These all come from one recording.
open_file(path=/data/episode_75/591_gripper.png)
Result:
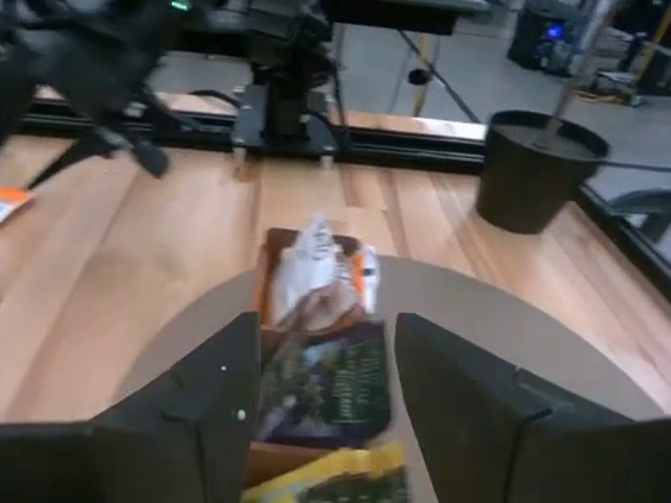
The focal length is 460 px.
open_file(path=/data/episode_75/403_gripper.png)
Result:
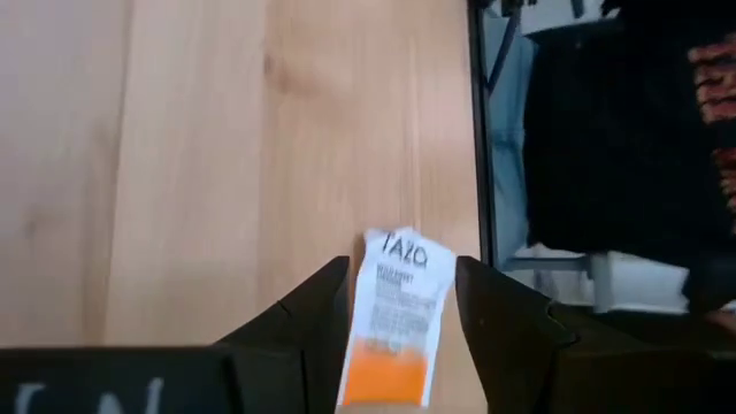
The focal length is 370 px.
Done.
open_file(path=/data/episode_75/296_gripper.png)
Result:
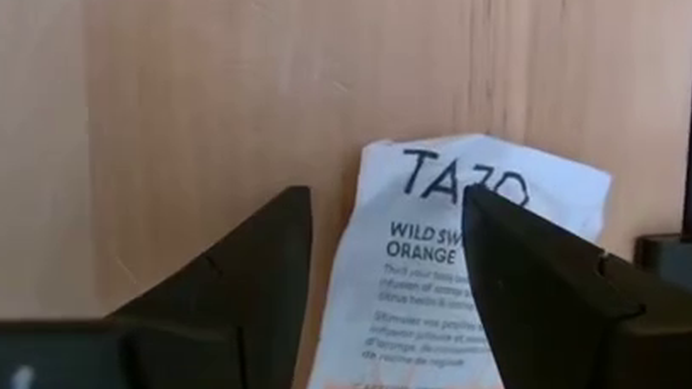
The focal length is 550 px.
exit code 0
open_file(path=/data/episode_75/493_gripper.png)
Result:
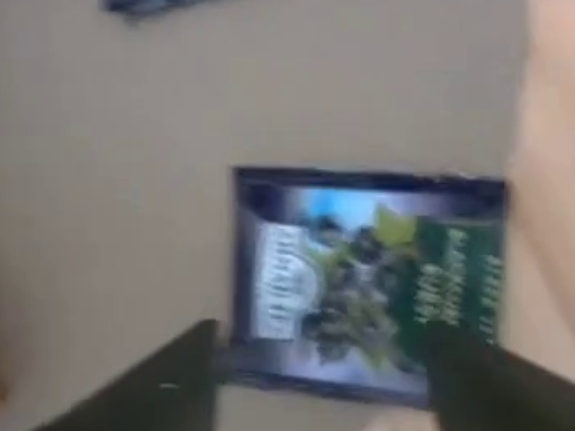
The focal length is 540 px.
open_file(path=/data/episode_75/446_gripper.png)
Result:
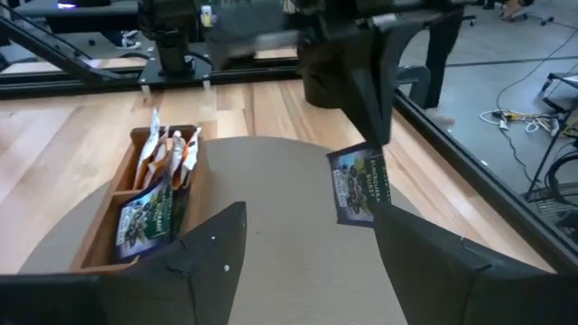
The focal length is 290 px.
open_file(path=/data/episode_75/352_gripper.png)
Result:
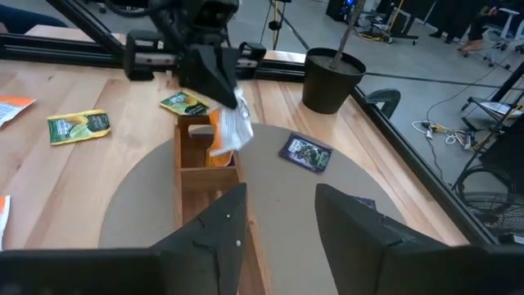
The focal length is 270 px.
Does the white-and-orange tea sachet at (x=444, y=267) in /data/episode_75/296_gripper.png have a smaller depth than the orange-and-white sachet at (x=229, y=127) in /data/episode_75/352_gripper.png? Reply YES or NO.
YES
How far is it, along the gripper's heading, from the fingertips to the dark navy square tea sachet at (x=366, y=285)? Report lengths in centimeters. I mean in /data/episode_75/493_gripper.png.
4.5
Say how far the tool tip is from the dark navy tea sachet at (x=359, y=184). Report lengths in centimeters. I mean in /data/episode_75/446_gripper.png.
10.9
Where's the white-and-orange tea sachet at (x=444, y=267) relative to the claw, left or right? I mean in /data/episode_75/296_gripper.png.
right
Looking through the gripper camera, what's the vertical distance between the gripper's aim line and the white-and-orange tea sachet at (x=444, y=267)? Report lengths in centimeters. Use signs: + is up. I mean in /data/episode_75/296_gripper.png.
-1.0
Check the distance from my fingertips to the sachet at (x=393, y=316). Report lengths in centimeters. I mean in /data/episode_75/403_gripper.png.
7.0
